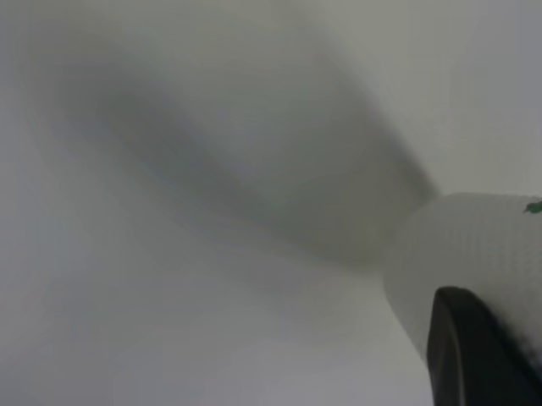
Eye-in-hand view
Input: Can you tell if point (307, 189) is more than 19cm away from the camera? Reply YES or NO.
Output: YES
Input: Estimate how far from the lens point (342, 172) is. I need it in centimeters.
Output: Somewhere near 24.3cm.
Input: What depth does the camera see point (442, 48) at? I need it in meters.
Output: About 0.240m.
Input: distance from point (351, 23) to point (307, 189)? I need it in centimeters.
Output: Somewhere around 7.7cm.
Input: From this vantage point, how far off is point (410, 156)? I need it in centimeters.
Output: It's 24.7cm away.
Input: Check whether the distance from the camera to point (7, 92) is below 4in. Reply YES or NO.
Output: NO
